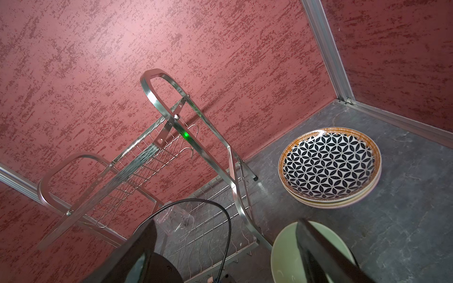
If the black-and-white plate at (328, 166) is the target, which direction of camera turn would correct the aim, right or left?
right

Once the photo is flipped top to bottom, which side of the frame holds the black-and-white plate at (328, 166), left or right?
right

